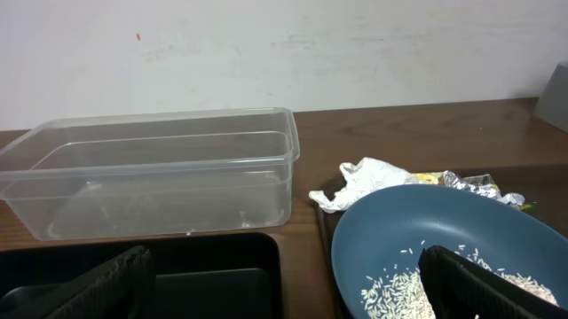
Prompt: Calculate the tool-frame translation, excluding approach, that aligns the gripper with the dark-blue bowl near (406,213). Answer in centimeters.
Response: 13.0 cm to the right, 11.7 cm down

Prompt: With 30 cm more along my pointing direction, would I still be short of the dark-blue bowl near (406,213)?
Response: no

